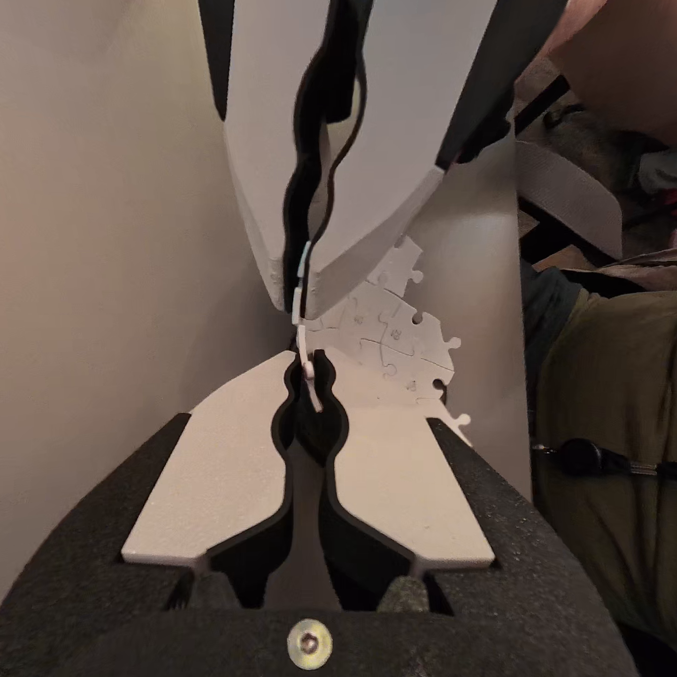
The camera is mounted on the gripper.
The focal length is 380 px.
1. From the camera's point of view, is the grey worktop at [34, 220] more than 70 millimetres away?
Yes.
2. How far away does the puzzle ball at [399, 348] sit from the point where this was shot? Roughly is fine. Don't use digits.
One hundred eighty-two millimetres.
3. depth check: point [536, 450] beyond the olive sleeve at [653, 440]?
Yes.
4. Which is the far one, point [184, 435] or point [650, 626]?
Point [650, 626].
